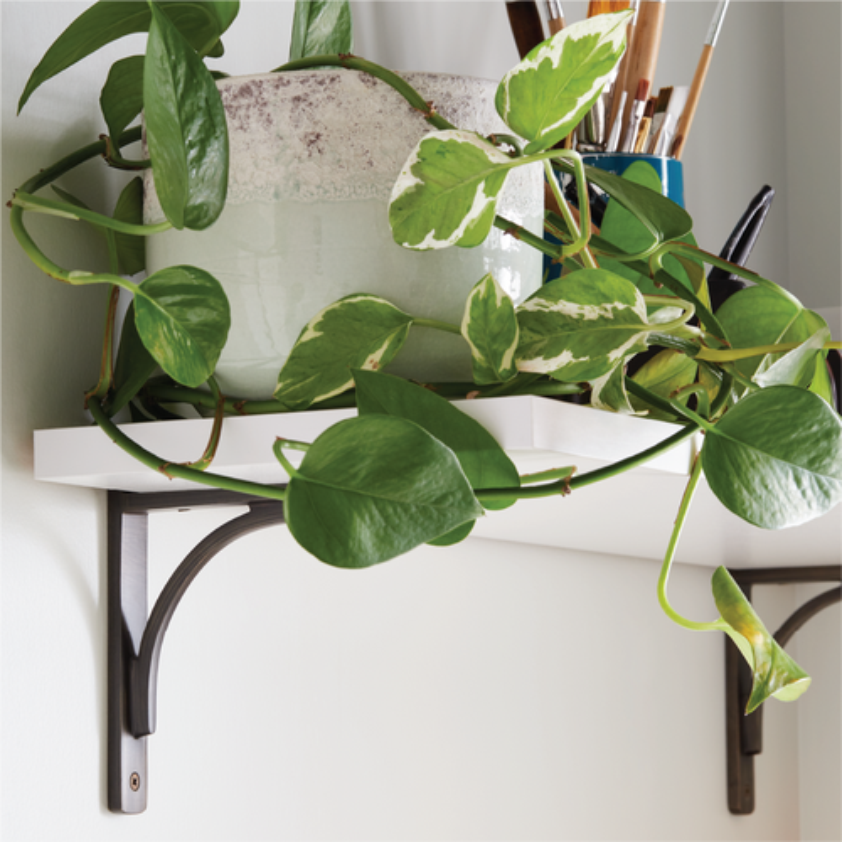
The distance from the camera to the white ceramic planter is 713 millimetres.
The green leaf at [376, 492] has a width of 70 millimetres.
The estimated width of the white ceramic planter is 180 millimetres.
